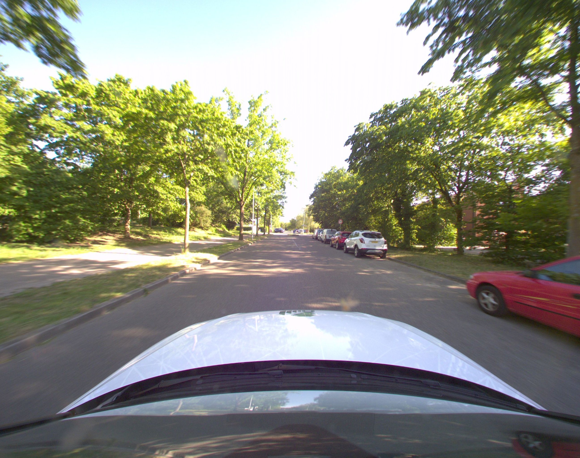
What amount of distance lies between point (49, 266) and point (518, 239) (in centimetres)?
1885

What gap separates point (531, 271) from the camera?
362 cm

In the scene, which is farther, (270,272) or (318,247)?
(318,247)

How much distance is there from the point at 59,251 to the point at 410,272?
15623 millimetres

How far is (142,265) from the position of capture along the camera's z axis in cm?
809

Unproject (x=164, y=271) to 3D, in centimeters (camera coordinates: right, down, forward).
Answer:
(-433, 143, 723)

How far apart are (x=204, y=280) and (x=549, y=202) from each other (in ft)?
37.0

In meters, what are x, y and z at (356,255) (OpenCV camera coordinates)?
(3.74, 1.67, 13.09)

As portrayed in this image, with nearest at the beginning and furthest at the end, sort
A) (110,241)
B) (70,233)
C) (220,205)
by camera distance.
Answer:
1. (70,233)
2. (110,241)
3. (220,205)

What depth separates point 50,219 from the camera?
434 inches

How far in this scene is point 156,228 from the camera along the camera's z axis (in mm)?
24654

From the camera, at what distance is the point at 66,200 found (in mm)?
11533

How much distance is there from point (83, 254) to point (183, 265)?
5871 millimetres

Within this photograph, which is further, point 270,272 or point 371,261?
point 371,261

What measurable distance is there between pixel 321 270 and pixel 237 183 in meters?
18.2

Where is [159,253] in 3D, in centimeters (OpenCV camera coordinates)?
(-714, 138, 1152)

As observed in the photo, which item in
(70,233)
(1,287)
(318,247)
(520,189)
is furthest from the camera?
(318,247)

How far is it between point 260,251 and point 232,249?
202cm

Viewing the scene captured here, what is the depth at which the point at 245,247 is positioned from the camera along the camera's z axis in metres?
18.5

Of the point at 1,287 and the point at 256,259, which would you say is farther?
the point at 256,259

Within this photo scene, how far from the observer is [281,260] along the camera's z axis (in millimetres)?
10801

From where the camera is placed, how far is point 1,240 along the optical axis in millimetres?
10515

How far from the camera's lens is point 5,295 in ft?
14.2
